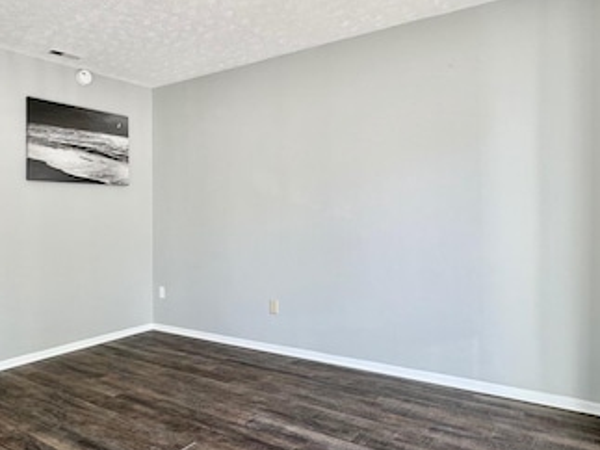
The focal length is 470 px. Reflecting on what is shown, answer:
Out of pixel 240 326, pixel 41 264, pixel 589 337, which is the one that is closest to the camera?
pixel 589 337

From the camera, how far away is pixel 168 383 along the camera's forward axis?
3.30 meters

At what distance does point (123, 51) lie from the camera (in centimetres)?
361

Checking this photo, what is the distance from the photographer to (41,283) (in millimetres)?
3675

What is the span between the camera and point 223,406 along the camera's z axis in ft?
9.75

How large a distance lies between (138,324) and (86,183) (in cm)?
157

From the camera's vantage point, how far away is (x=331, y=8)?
314cm

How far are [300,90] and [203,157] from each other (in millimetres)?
1168

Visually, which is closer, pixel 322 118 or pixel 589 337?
pixel 589 337

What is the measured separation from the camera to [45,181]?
3.69 metres

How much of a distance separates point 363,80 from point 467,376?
7.28 feet

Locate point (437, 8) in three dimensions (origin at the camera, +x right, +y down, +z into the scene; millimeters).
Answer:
(876, -1455, 3293)

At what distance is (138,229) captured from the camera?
465cm

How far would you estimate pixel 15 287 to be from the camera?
346 centimetres

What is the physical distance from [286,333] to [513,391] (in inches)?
65.6

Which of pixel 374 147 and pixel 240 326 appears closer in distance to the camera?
pixel 374 147

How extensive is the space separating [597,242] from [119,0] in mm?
3188

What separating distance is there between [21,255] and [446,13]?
3.65 metres

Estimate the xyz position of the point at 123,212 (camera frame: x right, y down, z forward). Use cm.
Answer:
(-178, -13, 446)

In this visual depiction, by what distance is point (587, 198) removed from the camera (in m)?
3.08

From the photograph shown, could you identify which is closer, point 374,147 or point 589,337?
point 589,337

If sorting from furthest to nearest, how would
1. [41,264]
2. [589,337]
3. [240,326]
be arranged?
[240,326] → [41,264] → [589,337]

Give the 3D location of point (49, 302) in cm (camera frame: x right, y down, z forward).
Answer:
(-215, 65, 374)
